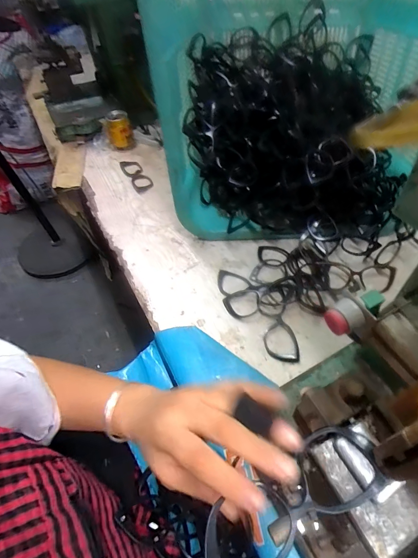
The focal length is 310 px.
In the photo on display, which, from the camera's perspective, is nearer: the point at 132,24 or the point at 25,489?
the point at 25,489

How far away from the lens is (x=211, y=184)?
2.367 feet

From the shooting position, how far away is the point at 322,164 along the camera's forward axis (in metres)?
0.573

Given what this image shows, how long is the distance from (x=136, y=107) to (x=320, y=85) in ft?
2.154

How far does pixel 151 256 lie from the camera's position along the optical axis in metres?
0.688

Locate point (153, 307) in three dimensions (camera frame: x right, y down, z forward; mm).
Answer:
(-103, 53, 592)

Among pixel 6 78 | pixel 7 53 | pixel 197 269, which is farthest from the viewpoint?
pixel 6 78

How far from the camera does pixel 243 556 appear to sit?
372 millimetres

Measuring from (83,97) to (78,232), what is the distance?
812 millimetres

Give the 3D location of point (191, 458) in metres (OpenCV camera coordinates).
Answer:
(-0.011, 0.123, 0.219)

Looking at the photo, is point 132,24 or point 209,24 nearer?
point 209,24

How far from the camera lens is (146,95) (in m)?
1.024

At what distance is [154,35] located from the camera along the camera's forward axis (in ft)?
1.350

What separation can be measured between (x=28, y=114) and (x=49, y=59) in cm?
68.2

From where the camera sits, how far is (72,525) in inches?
10.50

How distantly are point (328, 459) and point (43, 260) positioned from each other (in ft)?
6.047

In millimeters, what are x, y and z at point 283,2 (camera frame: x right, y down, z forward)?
(166, -617, 657)

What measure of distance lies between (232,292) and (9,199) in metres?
1.927

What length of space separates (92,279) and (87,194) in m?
0.890

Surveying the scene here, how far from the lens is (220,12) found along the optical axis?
0.673 m

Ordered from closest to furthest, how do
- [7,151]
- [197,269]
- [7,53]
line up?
[197,269] < [7,53] < [7,151]

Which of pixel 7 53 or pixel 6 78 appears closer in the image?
pixel 7 53

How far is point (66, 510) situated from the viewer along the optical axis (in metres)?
0.272
